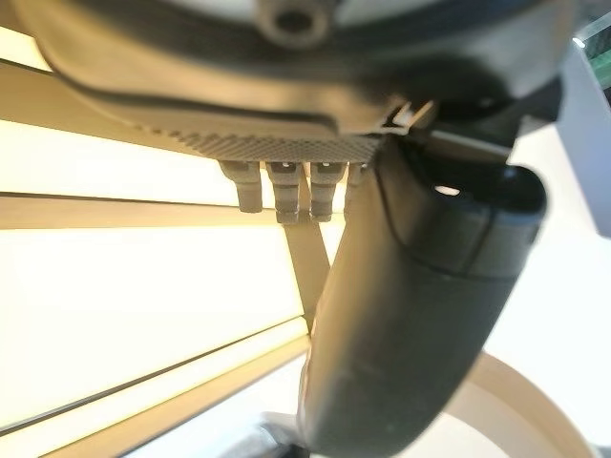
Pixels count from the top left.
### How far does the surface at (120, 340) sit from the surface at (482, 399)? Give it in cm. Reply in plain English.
As the crow flies, the surface at (482, 399) to the surface at (120, 340) is 25.4 cm.

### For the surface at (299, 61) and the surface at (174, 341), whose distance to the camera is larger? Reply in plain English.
Of the surface at (299, 61) and the surface at (174, 341), the camera is farther from the surface at (174, 341).

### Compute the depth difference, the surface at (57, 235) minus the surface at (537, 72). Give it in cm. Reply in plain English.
The depth of the surface at (57, 235) exceeds that of the surface at (537, 72) by 12.2 cm.

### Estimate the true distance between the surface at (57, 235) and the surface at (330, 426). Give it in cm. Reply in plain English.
The estimated distance from the surface at (330, 426) to the surface at (57, 235) is 18.7 cm.

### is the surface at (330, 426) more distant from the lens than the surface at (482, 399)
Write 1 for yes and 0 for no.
0

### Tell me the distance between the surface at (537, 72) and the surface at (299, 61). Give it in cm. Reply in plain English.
As the crow flies, the surface at (537, 72) to the surface at (299, 61) is 4.1 cm.

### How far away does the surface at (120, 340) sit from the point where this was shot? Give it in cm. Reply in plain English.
In this image, the depth of the surface at (120, 340) is roughly 19.4 cm.

